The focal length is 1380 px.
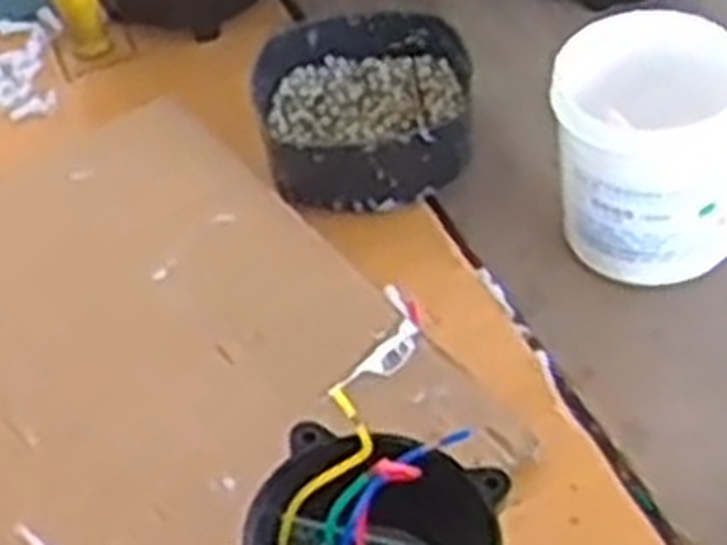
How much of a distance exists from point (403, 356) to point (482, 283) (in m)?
0.08

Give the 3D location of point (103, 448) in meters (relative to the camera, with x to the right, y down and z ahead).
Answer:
(-0.119, 0.081, 0.653)

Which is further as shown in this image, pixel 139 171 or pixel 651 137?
pixel 139 171

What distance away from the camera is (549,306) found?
2.326ft

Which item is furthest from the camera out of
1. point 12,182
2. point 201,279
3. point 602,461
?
point 12,182

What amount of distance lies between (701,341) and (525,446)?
0.12m

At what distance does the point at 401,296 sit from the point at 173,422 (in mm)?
130

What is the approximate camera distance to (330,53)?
0.82m

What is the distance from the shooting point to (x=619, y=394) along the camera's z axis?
2.173ft

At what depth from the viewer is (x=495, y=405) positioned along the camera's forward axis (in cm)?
64.3

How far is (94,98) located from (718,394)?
428mm

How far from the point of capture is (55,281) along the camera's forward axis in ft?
2.41

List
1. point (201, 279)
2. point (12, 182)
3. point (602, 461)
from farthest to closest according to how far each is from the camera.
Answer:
point (12, 182) > point (201, 279) > point (602, 461)

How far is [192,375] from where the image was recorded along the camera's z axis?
2.224ft

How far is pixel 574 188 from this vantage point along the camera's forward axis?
687 millimetres

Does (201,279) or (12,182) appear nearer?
(201,279)

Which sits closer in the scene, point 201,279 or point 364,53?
point 201,279

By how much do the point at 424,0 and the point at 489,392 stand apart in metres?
0.38

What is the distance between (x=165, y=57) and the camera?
0.89m

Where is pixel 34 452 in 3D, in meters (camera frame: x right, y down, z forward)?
(-0.151, 0.083, 0.659)

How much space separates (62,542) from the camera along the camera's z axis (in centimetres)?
62.2

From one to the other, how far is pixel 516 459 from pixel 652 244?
0.448 ft

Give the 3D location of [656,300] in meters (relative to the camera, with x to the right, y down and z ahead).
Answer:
(0.151, 0.015, 0.703)
